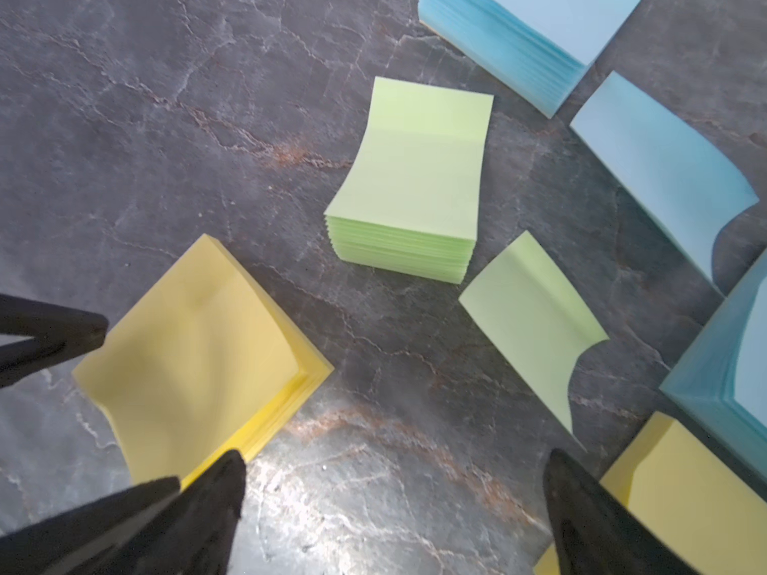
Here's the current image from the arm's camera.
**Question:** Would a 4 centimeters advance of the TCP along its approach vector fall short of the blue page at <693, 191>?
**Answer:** Yes.

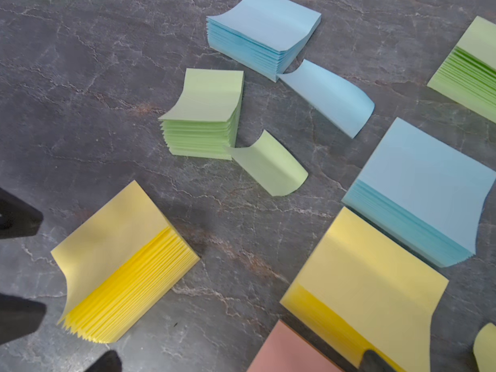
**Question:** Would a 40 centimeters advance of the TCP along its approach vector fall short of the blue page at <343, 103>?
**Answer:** No.

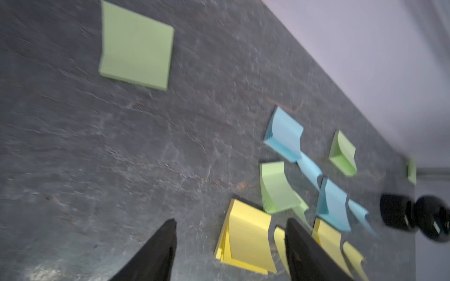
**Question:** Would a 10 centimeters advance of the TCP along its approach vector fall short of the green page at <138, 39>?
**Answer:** Yes.

